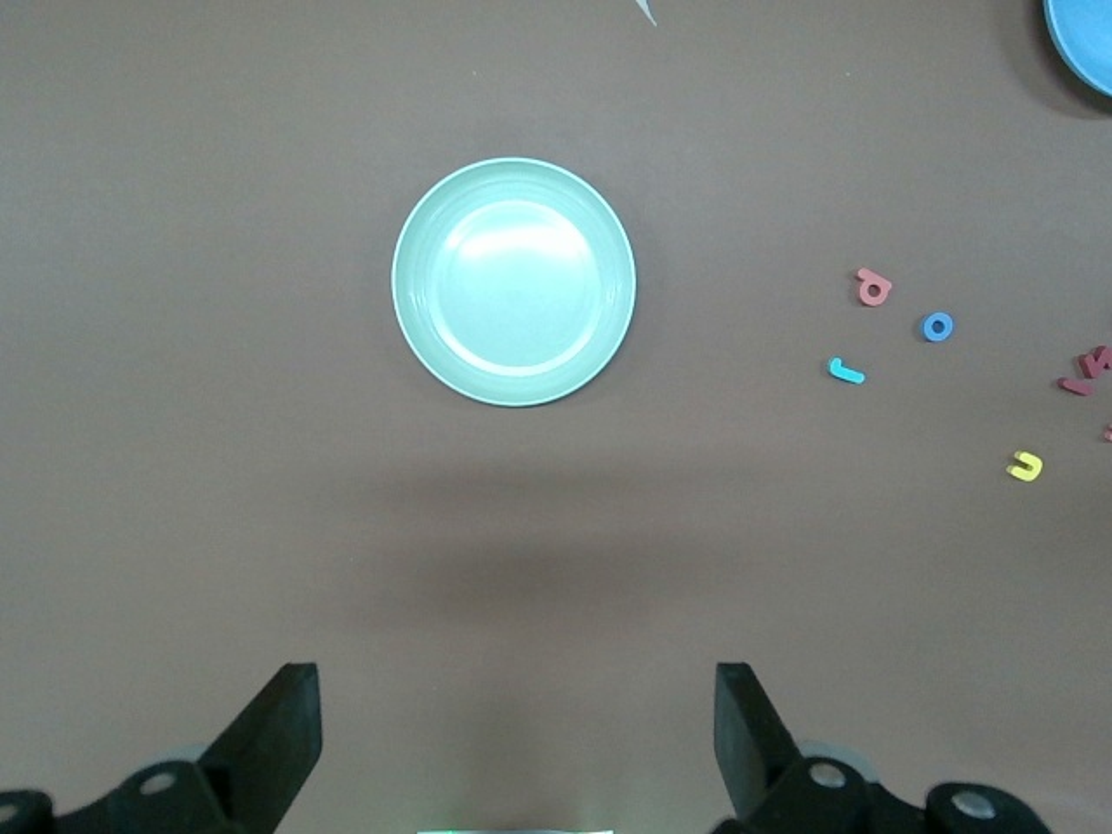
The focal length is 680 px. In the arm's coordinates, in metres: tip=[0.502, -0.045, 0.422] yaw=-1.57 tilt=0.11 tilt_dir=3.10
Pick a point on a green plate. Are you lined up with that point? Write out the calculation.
Green plate: pixel (515, 278)
Spot straight below the gripper: (551, 402)
Offset right in the picture ≈ -0.028 m
Offset up in the picture ≈ 0.101 m
Picture right, in the arm's axes = (cos(yaw), sin(yaw)) = (cos(-1.57), sin(-1.57)) = (0.001, -1.000)
Picture up, in the arm's axes = (-sin(yaw), cos(yaw)) = (1.000, 0.001)
Move = offset right * picture right + offset up * picture up = -0.028 * (0.001, -1.000) + 0.101 * (1.000, 0.001) = (0.101, 0.028) m
Goal = tip + move = (0.502, -0.045) + (0.101, 0.028) = (0.603, -0.017) m
Distance to move = sqrt(0.101^2 + 0.028^2) = 0.105 m
Lined up (within 0.02 m)? 0.105 >= 0.02, so no
